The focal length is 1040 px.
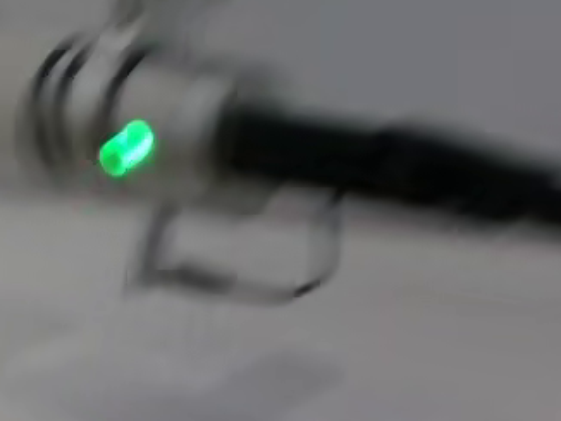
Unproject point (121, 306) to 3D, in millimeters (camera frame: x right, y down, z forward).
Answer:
(-92, 56, 615)

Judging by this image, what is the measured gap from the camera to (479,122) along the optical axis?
80.6cm

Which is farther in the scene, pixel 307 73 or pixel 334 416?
pixel 307 73

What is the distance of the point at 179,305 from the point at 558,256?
0.324 m

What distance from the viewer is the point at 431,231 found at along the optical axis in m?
0.807

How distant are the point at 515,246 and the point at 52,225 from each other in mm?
348

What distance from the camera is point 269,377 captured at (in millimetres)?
561

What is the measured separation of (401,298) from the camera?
684mm

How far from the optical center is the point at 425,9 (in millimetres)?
767

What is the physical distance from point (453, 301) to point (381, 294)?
0.166ft

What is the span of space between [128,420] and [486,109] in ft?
1.374

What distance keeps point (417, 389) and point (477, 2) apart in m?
0.329

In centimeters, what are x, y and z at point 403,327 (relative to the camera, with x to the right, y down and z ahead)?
(7.7, 7.3, 64.5)

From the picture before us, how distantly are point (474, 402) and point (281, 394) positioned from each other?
108 millimetres

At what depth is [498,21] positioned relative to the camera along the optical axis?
30.59 inches

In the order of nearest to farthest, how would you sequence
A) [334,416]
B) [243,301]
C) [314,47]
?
[334,416] < [243,301] < [314,47]

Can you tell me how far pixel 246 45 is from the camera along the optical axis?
760 millimetres

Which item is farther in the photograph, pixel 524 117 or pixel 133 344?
pixel 524 117

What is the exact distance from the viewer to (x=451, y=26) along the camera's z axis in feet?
2.542

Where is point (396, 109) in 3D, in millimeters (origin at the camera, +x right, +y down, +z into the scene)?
(89, -78, 794)

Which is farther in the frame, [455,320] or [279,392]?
[455,320]

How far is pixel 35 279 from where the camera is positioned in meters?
0.631

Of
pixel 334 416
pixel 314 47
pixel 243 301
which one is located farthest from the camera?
pixel 314 47
